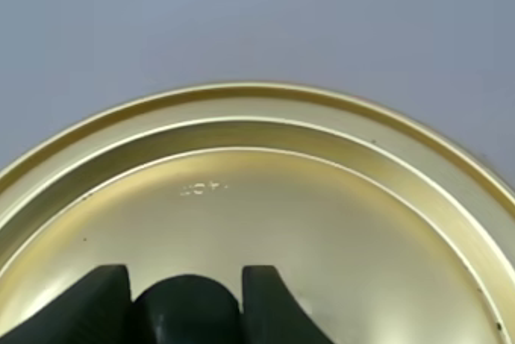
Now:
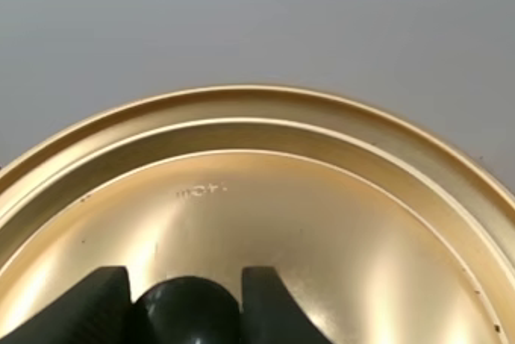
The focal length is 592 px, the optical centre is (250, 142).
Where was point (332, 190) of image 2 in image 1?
moved
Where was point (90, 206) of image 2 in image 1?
moved
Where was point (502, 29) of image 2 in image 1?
out of view
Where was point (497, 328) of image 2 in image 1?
moved
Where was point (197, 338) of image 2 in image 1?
moved
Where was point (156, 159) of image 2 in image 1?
moved
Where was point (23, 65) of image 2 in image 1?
out of view
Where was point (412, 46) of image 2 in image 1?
out of view
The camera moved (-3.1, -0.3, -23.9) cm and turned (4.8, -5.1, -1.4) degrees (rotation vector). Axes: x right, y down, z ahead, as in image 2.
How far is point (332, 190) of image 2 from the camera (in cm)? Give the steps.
In image 1: it moved, so can't triangulate
Estimated depth ~ 16.5 cm
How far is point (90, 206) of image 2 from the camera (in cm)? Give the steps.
In image 1: it moved, so can't triangulate
Estimated depth ~ 17.4 cm
